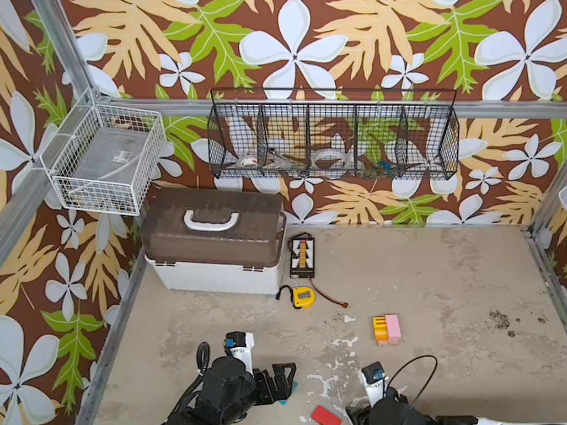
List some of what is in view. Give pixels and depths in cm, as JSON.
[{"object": "brown lid tool box", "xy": [214, 252], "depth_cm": 96.6}, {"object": "yellow tape measure", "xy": [304, 297], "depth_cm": 104.2}, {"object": "red black cable", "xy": [343, 304], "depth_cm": 105.1}, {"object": "black orange battery charger", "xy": [301, 254], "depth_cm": 114.2}]
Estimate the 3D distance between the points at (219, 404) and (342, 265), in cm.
58.7
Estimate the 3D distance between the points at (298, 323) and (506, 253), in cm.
64.1
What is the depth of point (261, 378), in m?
0.75
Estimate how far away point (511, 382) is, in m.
0.94
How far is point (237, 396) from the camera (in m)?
0.68
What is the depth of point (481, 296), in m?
1.08
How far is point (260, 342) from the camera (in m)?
0.99
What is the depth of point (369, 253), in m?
1.16
